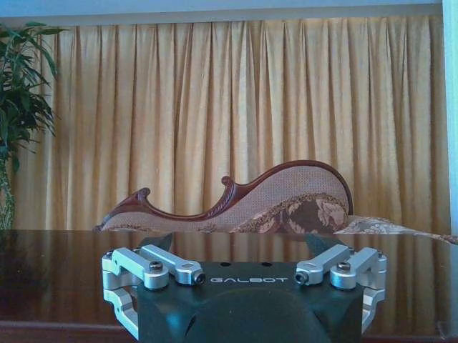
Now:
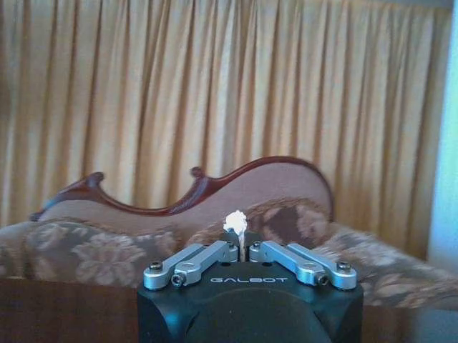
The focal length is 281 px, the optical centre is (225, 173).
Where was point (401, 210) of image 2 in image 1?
[423, 203]
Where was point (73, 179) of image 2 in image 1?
[121, 198]
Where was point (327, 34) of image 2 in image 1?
[331, 51]
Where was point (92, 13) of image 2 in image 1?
[129, 59]
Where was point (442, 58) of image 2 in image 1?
[443, 58]
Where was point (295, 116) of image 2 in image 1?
[310, 125]
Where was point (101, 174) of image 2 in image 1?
[148, 189]
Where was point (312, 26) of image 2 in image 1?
[316, 46]
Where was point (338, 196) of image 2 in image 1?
[358, 194]
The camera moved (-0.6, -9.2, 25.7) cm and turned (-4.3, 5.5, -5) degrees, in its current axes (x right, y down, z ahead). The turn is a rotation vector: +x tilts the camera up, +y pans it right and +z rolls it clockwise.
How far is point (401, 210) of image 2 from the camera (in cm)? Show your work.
Same point in image 1: (423, 203)
Lens distortion: small
Corrected for the turn = (423, 203) rotated by (4.3, -5.5, 5) degrees = (382, 196)
Shift in x = 382 − 401 = -19 px
Pixels from centre = 382 − 225 = 157 px
Depth = (focal length × move right − pixels from centre × move ahead) / shift = (281 × (-0.6) − 157 × 25.7) / (-19) = (-168.6 − 4034.9) / (-19) = -4203.5 / (-19) = 221.2 cm
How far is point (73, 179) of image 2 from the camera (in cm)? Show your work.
Same point in image 1: (121, 198)
Lens distortion: small
Corrected for the turn = (121, 198) rotated by (4.3, -5.5, 5) degrees = (89, 167)
Shift in x = 89 − 73 = 16 px
Pixels from centre = 89 − 225 = -136 px
Depth = (focal length × move right − pixels from centre × move ahead) / shift = (281 × (-0.6) − (-136) × 25.7) / 16 = (-168.6 − (-3495.2)) / 16 = 3326.6 / 16 = 207.9 cm
